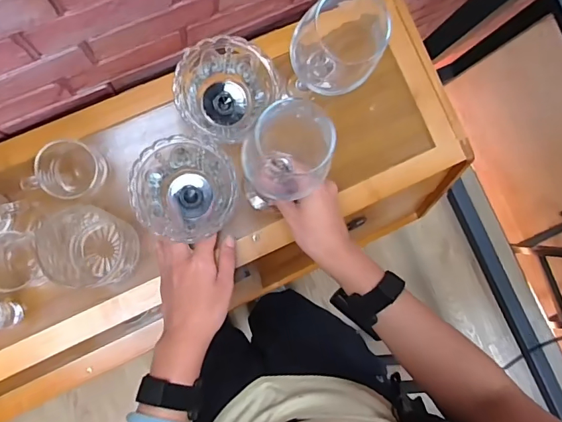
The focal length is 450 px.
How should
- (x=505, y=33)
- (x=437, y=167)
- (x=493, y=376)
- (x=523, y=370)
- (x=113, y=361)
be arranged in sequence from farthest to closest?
(x=523, y=370), (x=505, y=33), (x=113, y=361), (x=437, y=167), (x=493, y=376)

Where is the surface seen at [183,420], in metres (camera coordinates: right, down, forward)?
(-0.086, 0.184, 0.397)

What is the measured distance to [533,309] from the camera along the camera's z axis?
4.871 feet

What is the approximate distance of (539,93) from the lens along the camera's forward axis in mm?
1485

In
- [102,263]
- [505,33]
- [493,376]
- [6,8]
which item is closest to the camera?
[6,8]

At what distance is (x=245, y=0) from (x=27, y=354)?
1.417ft

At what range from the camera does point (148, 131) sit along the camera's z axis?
506mm

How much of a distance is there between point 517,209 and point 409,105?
1386 mm

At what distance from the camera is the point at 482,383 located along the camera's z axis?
39.4cm

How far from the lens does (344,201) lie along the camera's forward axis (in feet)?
1.734

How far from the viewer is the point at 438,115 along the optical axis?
543 millimetres

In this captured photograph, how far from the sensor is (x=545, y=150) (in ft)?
5.112

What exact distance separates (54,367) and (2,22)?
0.494 metres

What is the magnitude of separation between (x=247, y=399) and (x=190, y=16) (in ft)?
1.257

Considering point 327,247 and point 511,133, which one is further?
point 511,133

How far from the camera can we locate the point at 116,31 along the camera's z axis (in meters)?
0.406

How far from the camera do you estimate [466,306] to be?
141.6cm

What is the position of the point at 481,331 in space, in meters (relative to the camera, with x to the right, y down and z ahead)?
(0.619, 0.372, 1.417)

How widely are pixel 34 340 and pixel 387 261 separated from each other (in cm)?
111.1

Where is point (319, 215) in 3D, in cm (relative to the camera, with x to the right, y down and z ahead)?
(3.7, 0.4, 44.6)

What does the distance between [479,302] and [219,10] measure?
1.263 m

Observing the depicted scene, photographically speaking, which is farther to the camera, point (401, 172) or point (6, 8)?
point (401, 172)

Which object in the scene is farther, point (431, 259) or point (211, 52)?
point (431, 259)
